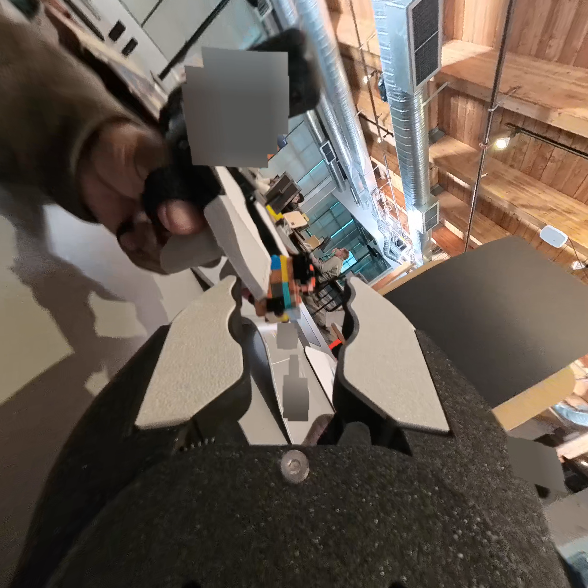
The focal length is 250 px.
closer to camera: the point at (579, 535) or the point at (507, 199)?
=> point at (507, 199)
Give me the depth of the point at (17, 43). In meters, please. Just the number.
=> 0.14
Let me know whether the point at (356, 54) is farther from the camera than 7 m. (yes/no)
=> No.
